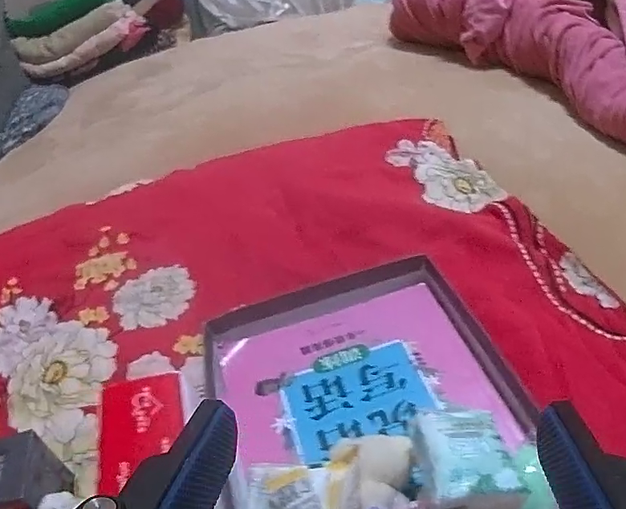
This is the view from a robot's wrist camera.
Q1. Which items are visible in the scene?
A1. A floral cloth, a shallow box, a book, a red packet, a small dark box, a soft toy and folded fabrics.

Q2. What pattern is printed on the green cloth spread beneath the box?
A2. The cloth is red, not green; it has a floral pattern.

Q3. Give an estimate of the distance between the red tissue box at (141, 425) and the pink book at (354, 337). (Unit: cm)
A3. 21.1

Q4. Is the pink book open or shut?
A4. Shut.

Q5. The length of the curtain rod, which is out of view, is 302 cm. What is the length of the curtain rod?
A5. The length of the curtain rod is 302 cm.

